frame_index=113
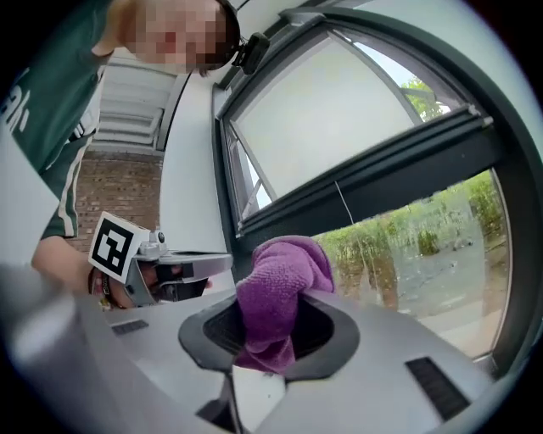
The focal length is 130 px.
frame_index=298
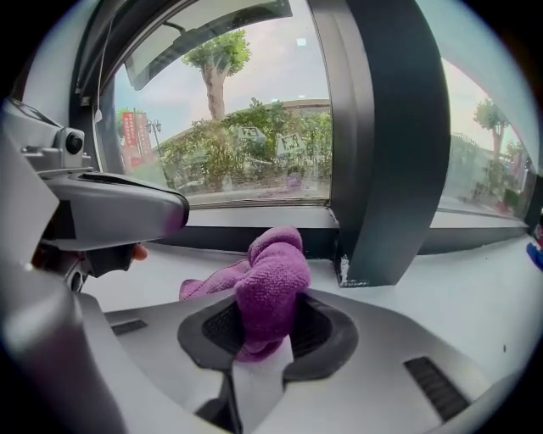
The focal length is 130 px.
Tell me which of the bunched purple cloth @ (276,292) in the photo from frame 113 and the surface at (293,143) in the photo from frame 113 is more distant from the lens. the surface at (293,143) in the photo from frame 113
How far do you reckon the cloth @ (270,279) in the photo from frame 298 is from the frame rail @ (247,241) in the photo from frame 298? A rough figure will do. ~11cm
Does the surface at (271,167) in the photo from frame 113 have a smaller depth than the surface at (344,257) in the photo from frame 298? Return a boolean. false
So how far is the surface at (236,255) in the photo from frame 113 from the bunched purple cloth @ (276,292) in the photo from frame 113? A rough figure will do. ~44cm
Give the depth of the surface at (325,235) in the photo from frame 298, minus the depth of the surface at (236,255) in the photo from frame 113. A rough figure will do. -34cm
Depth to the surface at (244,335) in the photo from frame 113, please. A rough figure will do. ~8cm
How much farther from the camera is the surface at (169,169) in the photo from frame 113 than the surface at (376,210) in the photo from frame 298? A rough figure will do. 34cm
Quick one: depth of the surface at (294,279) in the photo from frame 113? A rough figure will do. ~8cm
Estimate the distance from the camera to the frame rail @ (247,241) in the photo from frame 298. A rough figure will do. ~18cm
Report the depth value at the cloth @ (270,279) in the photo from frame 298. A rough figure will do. ~7cm
